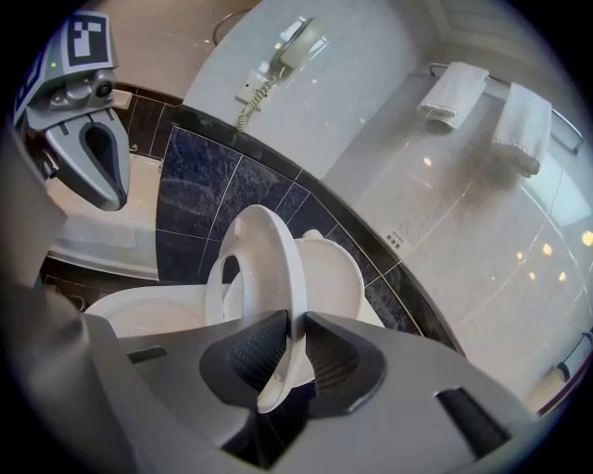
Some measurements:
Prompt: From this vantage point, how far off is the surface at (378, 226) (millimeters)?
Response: 390 mm

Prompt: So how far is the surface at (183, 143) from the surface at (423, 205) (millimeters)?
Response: 705 mm

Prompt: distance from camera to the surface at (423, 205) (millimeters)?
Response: 298 mm

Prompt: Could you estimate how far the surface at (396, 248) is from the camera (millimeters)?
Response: 344 mm

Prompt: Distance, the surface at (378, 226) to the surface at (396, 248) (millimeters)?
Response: 85 mm

